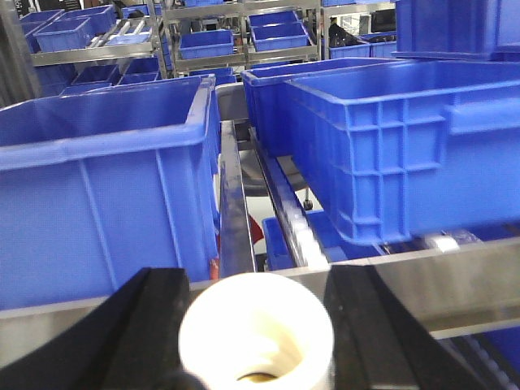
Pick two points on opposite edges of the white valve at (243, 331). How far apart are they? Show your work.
Actual size ≈ 3.7 cm
Edges: (179, 331), (332, 331)
Size in the image = 332 - 179 = 153 px
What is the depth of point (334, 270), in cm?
10.7
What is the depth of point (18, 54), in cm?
96.1
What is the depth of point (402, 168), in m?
0.420
